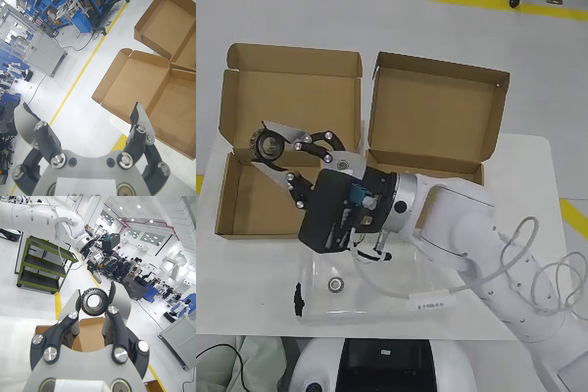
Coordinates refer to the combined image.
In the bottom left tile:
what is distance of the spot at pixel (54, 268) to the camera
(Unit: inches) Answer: About 55.4 in.
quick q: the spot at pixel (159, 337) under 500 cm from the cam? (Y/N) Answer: Y
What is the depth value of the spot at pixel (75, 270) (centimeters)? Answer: The camera is 279.2 cm from the spot at pixel (75, 270).
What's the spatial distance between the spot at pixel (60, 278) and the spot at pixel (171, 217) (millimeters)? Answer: My estimate is 5498 mm.
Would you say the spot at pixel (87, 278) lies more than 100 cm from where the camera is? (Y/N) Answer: Y
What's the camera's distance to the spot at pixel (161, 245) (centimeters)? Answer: Its depth is about 581.3 cm.
